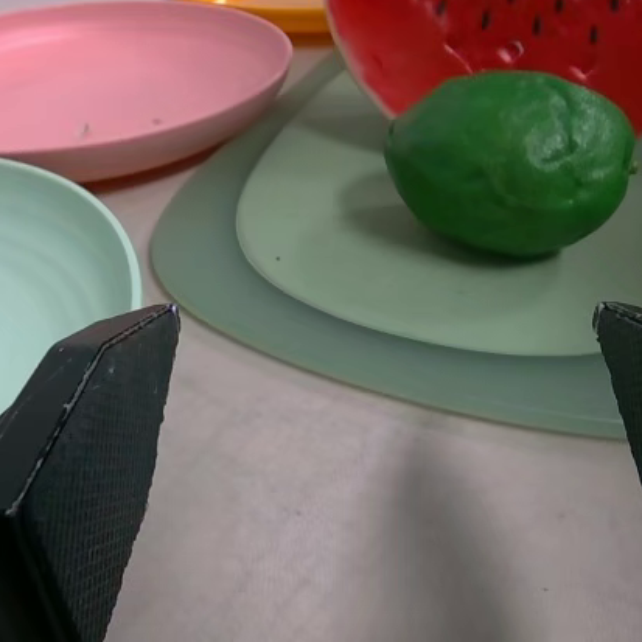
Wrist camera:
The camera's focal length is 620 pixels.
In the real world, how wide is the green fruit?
6.8cm
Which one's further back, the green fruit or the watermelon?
the watermelon
